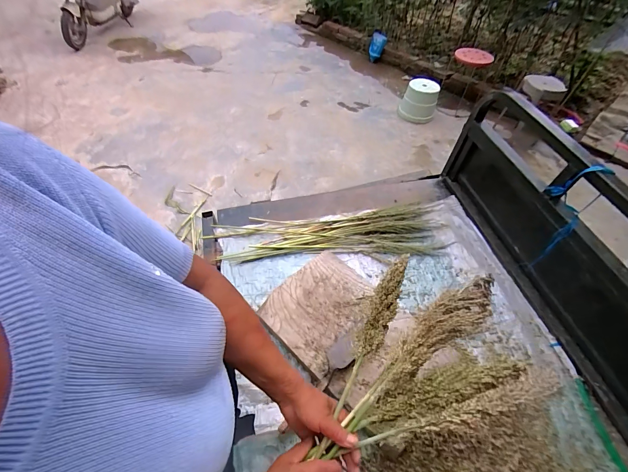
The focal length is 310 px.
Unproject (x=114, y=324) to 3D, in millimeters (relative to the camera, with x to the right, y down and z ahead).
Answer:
(-151, 67, 234)

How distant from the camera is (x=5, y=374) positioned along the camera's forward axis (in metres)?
0.173

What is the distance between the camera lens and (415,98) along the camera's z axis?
2.575m

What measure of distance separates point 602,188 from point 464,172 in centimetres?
48.0

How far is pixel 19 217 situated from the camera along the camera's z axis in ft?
0.641

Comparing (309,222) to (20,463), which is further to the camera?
(309,222)

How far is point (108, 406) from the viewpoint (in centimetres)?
22.2

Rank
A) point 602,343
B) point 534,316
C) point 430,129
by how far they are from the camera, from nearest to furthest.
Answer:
point 602,343 → point 534,316 → point 430,129

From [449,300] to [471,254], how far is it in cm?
67.6

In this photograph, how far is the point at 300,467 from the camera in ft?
1.310

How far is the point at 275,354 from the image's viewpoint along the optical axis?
1.403ft

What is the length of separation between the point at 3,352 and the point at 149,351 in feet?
0.314

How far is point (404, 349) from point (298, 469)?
0.724 feet

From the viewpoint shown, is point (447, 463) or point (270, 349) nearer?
point (270, 349)

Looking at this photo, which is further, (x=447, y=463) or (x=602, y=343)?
(x=602, y=343)

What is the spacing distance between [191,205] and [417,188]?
131.6 cm

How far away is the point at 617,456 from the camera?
2.380 ft

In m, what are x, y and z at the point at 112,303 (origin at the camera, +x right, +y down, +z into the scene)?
(-0.154, 0.052, 0.235)

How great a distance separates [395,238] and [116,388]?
0.946m

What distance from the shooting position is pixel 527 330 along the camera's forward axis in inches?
35.54

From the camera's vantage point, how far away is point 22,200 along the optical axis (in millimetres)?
198

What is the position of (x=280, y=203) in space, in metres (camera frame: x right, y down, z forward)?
(-0.119, -0.115, 1.080)

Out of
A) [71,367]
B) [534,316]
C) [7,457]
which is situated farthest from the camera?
[534,316]
